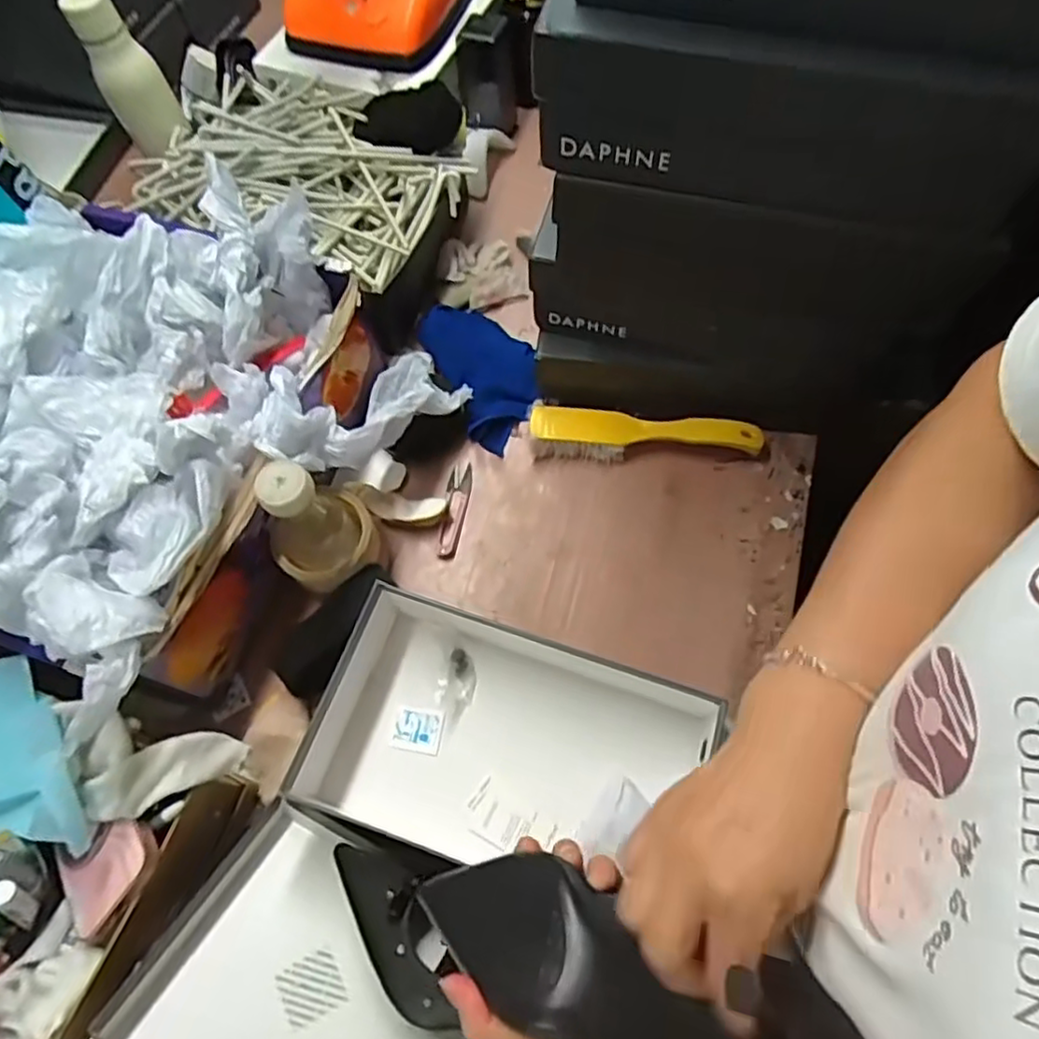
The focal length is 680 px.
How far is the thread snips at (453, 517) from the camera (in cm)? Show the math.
Opposite edges: (468, 461), (448, 560)
Actual size parallel to the image plane ≈ 10.1 cm
Size in pixels = √((468 − 448)² + (560 − 461)²) = 101 px
Distance from the camera = focal length × actual size ÷ size in pixels = 680 × 10.1 ÷ 101 = 68.0 cm
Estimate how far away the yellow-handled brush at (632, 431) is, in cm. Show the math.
Opposite edges: (528, 429), (765, 441)
Actual size parallel to the image plane ≈ 23.7 cm
Size in pixels = √((765 − 528)² + (441 − 429)²) = 237 px
Distance from the camera = focal length × actual size ÷ size in pixels = 680 × 23.7 ÷ 237 = 68.0 cm
